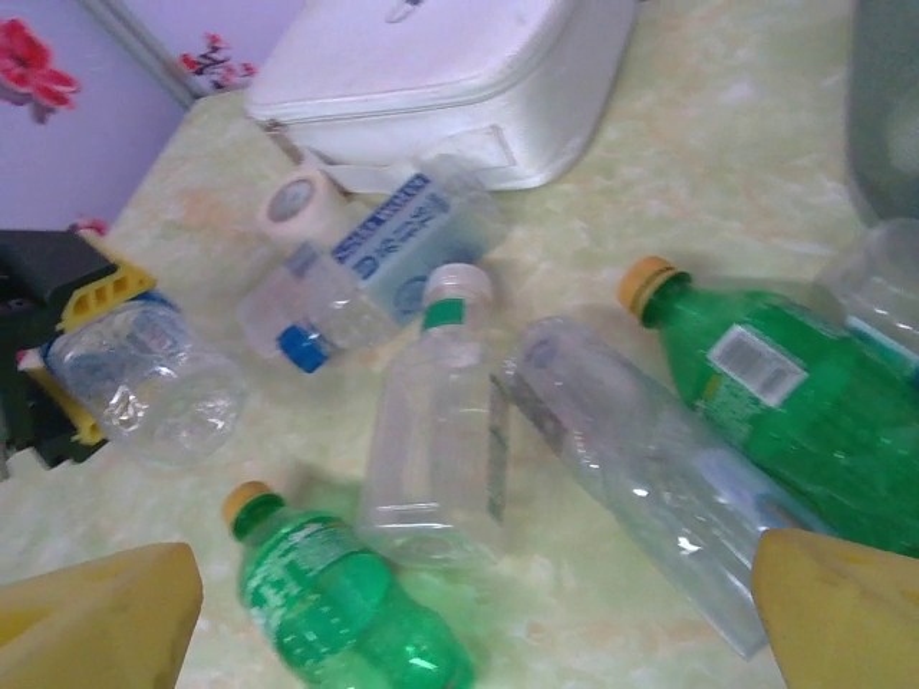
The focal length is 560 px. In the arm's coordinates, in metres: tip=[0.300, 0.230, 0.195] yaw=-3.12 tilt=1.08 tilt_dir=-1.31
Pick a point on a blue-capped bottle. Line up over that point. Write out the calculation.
Blue-capped bottle: pixel (346, 297)
Spot straight below the gripper: (655, 653)
Error right in the image ≈ -0.132 m
Error up in the image ≈ 0.189 m
Image right, in the arm's axes = (cos(yaw), sin(yaw)) = (cos(-3.12), sin(-3.12)) = (-1.000, -0.022)
Image up, in the arm's axes = (-sin(yaw), cos(yaw)) = (0.022, -1.000)
Move = error right × image right + error up × image up = -0.132 × (-1.000, -0.022) + 0.189 × (0.022, -1.000) = (0.136, -0.186) m
Target = tip + move = (0.300, 0.230) + (0.136, -0.186) = (0.436, 0.044) m
Distance to move = √(0.136² + (-0.186)²) = 0.230 m
Lined up to begin with (within 0.02 m)? 0.230 ≥ 0.02, so no
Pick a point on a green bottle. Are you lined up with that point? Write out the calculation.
Green bottle: pixel (323, 596)
Spot straight below the gripper: (655, 653)
Error right in the image ≈ -0.125 m
Error up in the image ≈ 0.024 m
Image right, in the arm's axes = (cos(yaw), sin(yaw)) = (cos(-3.12), sin(-3.12)) = (-1.000, -0.022)
Image up, in the arm's axes = (-sin(yaw), cos(yaw)) = (0.022, -1.000)
Move = error right × image right + error up × image up = -0.125 × (-1.000, -0.022) + 0.024 × (0.022, -1.000) = (0.126, -0.021) m
Target = tip + move = (0.300, 0.230) + (0.126, -0.021) = (0.426, 0.209) m
Distance to move = √(0.126² + (-0.021)²) = 0.128 m
Lined up (within 0.02 m)? 0.128 ≥ 0.02, so no
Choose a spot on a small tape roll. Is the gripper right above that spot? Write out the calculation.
Small tape roll: pixel (308, 208)
Spot straight below the gripper: (655, 653)
Error right in the image ≈ -0.187 m
Error up in the image ≈ 0.302 m
Image right, in the arm's axes = (cos(yaw), sin(yaw)) = (cos(-3.12), sin(-3.12)) = (-1.000, -0.022)
Image up, in the arm's axes = (-sin(yaw), cos(yaw)) = (0.022, -1.000)
Move = error right × image right + error up × image up = -0.187 × (-1.000, -0.022) + 0.302 × (0.022, -1.000) = (0.194, -0.298) m
Target = tip + move = (0.300, 0.230) + (0.194, -0.298) = (0.494, -0.068) m
Distance to move = √(0.194² + (-0.298)²) = 0.356 m
Lined up (within 0.02 m)? 0.356 ≥ 0.02, so no
